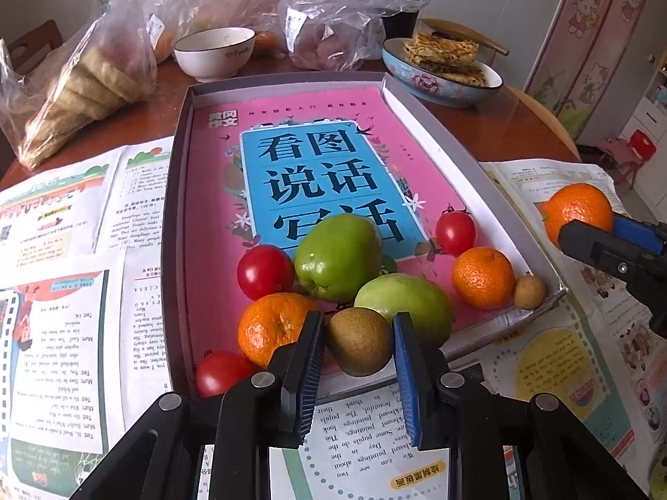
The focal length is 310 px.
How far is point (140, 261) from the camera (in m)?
0.176
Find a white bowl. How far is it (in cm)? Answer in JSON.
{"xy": [214, 54], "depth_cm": 29.6}
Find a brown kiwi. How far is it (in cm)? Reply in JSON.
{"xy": [359, 342], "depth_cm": 10.8}
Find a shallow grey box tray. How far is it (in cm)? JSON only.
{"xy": [176, 218], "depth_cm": 17.7}
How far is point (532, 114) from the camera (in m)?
0.467
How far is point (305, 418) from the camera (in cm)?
7.6
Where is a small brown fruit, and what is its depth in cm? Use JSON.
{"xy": [528, 292], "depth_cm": 16.7}
